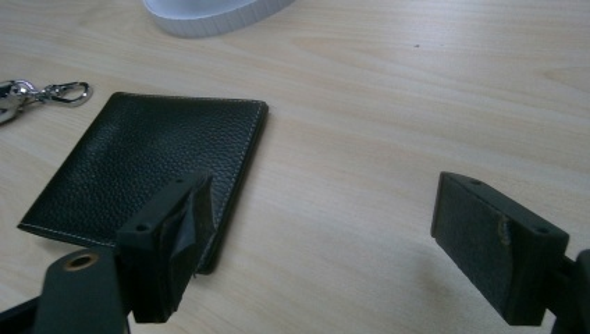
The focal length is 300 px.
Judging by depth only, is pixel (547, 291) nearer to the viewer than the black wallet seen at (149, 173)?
yes
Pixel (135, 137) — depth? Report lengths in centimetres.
approx. 18.1 cm
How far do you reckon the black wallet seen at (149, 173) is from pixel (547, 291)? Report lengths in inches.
approx. 6.6 in
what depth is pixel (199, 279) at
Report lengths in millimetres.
approx. 140 mm
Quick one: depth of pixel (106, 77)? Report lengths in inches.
approx. 9.5 in
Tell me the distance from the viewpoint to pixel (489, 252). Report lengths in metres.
approx. 0.073 m
